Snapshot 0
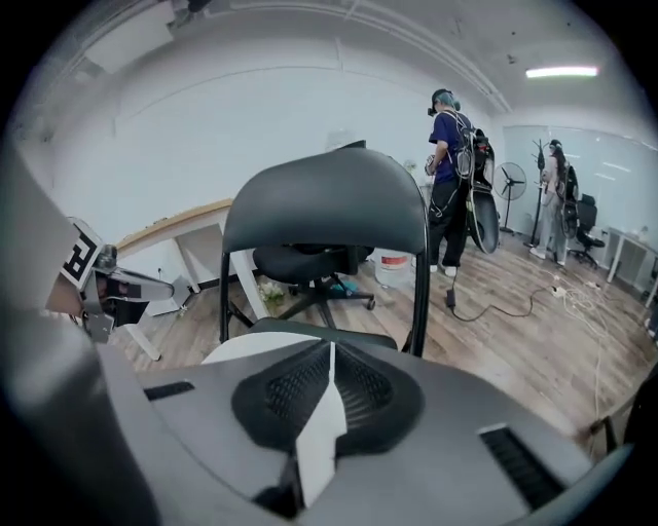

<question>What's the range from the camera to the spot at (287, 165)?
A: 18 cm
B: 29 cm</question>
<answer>B</answer>
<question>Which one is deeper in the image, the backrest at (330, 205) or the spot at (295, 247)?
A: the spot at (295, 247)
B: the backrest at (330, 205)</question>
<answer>A</answer>
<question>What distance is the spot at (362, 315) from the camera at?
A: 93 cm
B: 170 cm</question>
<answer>A</answer>
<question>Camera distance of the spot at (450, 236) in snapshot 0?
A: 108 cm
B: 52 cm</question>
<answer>A</answer>
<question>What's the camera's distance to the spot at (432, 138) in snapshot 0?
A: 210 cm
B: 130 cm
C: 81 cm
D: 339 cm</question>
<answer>C</answer>
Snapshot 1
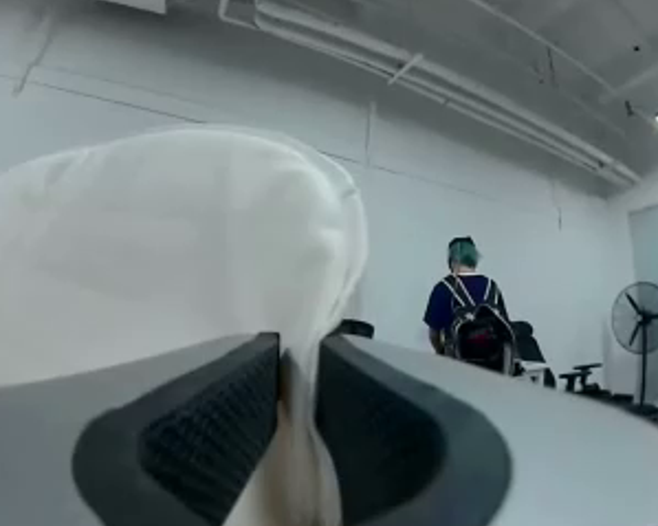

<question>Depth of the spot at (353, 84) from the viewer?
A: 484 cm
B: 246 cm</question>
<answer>B</answer>
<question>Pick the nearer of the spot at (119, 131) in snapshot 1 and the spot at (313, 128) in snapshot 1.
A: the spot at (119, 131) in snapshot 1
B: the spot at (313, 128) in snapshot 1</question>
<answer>A</answer>
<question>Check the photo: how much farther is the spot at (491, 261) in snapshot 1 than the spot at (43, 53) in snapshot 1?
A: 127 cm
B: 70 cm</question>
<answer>A</answer>
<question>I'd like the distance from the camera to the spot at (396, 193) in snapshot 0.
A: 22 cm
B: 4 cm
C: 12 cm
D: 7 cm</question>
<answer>A</answer>
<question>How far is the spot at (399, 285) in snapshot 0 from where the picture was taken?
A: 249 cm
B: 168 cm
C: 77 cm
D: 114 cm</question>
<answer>D</answer>
